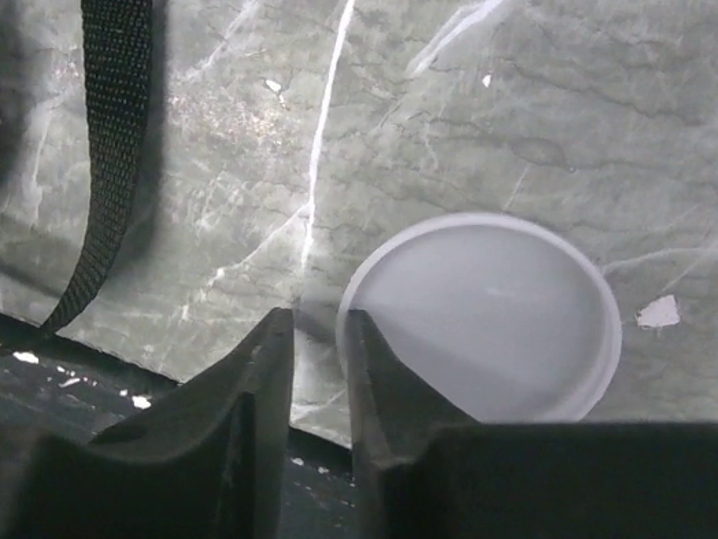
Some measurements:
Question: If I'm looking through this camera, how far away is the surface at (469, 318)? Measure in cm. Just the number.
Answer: 14.8

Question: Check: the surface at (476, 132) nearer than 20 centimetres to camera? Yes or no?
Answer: Yes.

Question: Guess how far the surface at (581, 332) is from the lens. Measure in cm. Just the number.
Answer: 14.6

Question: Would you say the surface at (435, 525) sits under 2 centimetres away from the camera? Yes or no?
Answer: No.

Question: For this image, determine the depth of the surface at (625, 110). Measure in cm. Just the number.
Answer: 12.4

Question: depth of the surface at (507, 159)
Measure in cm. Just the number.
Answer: 13.1

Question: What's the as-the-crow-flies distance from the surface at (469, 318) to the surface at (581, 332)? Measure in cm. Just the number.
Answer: 2.7

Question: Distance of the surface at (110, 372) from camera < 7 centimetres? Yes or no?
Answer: No.

